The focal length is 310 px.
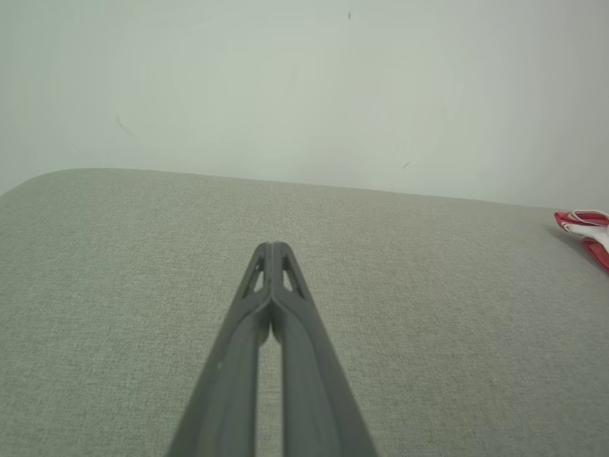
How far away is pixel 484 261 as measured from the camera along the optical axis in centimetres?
34.2

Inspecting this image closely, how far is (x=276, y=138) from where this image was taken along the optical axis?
583mm

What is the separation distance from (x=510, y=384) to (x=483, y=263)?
5.50 inches

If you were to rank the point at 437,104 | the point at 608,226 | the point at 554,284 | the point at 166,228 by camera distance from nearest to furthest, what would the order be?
the point at 166,228 < the point at 554,284 < the point at 608,226 < the point at 437,104

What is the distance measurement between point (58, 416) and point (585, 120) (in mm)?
919

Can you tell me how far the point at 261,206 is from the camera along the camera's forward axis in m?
0.37

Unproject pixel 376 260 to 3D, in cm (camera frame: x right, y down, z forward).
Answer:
(6.8, 3.1, 30.9)

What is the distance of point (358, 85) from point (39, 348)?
57.0 cm

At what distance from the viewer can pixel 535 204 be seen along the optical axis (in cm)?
75.1

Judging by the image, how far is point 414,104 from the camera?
0.59m

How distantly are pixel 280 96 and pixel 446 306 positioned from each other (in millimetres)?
436

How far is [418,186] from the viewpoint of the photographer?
0.68m

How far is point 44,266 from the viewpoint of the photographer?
23.3cm

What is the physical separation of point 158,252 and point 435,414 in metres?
0.24

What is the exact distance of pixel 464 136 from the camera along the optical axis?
638 mm

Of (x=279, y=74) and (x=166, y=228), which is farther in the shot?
(x=279, y=74)

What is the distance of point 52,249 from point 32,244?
0.02 metres

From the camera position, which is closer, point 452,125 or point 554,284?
point 554,284

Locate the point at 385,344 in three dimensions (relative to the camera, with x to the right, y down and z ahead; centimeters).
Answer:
(5.7, 8.3, 23.2)

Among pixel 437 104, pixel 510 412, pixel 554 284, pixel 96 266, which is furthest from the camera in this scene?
pixel 437 104

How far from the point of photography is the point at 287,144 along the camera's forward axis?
0.59m

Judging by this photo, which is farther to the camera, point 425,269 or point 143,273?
point 425,269

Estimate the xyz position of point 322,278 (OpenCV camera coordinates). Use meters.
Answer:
(0.015, 0.044, 0.273)
